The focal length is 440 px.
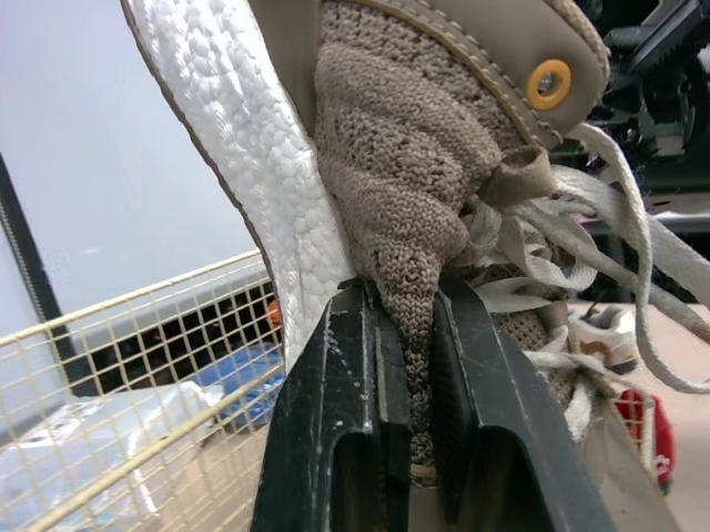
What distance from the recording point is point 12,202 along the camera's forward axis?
1.999 ft

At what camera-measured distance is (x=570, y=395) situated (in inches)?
4.18

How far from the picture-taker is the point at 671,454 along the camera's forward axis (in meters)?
0.301

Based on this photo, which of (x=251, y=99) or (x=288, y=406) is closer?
(x=288, y=406)

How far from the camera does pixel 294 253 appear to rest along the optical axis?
11.3 centimetres

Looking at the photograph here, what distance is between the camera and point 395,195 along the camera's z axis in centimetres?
7.5

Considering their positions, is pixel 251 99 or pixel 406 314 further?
pixel 251 99

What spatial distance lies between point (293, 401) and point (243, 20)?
8.8 cm

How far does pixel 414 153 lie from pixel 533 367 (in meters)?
0.039

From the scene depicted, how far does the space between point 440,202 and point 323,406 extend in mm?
39

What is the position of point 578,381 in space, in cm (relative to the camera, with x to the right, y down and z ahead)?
(5.5, 3.0, 10.8)

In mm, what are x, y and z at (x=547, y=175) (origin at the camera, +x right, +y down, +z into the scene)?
(36, -16, 82)

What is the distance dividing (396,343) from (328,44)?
0.189 ft

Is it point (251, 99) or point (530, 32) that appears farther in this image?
point (251, 99)

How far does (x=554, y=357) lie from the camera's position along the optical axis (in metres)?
0.103

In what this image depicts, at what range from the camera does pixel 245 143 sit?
11.2 centimetres

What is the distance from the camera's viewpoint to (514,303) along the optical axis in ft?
0.333

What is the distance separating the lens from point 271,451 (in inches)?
2.34

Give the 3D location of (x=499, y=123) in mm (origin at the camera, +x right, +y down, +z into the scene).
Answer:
(26, -25, 79)
